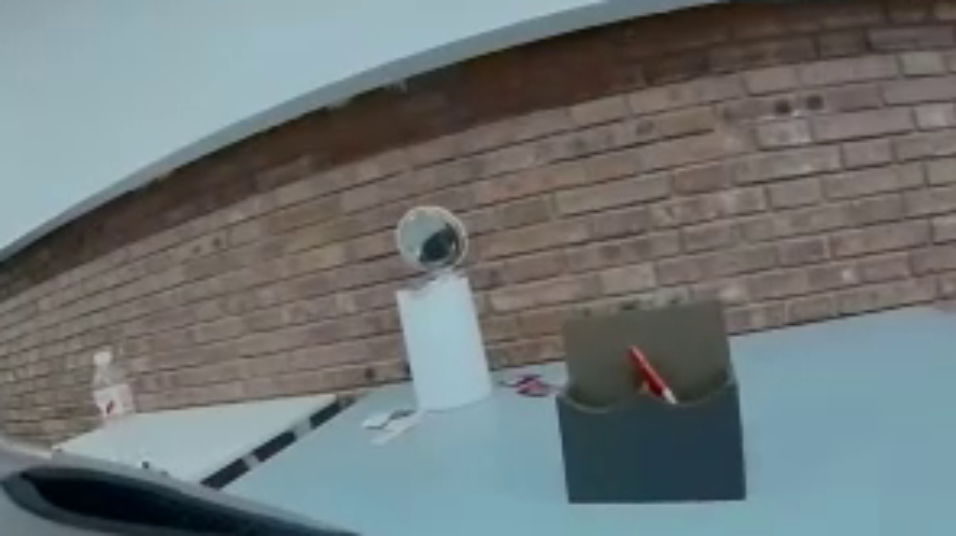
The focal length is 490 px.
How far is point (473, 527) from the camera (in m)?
0.423
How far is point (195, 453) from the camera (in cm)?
86.2
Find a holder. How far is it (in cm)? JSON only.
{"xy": [654, 431], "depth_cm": 38.9}
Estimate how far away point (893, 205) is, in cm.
76.7
